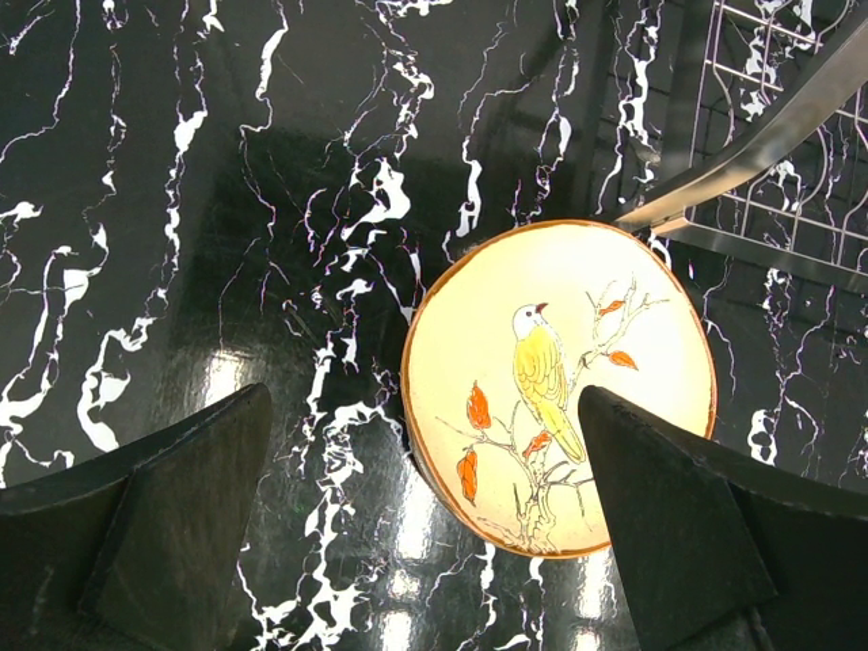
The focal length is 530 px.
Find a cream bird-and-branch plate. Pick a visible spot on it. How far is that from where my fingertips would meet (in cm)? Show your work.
Where the fingertips would meet: pixel (429, 399), depth ≈ 14.9 cm
Cream bird-and-branch plate: pixel (559, 308), depth ≈ 33.1 cm
Forward = object depth - fingertip depth = 33.1 - 14.9 = 18.2 cm
Right of the fingertips ≈ 7.9 cm
Down from the fingertips ≈ -3.3 cm
Straight-line distance = √(forward² + right² + down²) = √(18.2² + 7.9² + (-3.3)²) = 20.1 cm
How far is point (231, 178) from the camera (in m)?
0.316
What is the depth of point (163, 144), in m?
0.309
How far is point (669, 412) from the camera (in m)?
0.338
